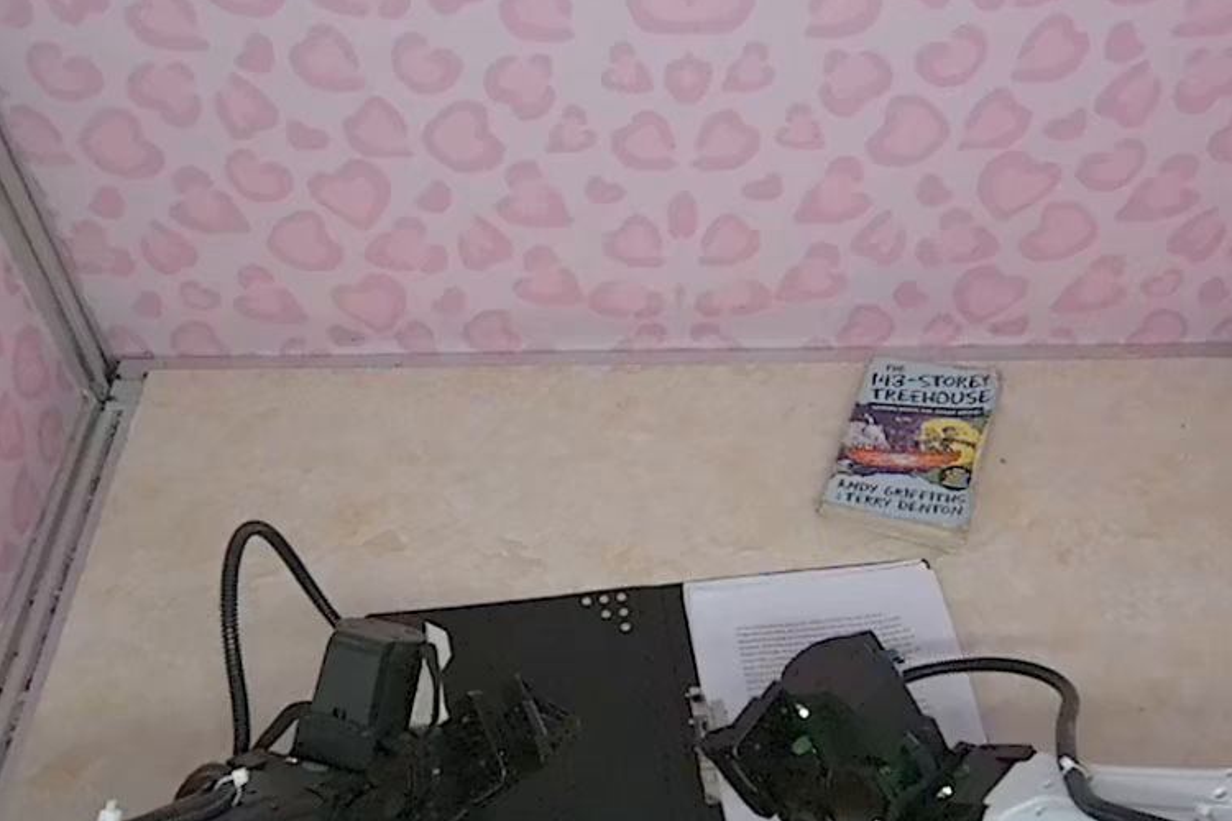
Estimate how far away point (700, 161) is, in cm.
109.9
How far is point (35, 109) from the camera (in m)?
1.05
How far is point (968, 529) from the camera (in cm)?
107.4
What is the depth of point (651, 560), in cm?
108.3
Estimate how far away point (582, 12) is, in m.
1.00
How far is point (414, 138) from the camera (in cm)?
107.8
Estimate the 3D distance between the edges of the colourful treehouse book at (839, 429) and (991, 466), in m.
0.14
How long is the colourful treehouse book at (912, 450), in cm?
20.6
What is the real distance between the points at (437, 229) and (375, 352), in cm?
17.4
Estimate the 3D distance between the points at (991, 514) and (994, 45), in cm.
40.5
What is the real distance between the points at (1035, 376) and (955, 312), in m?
0.10
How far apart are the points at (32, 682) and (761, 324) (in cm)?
74.2
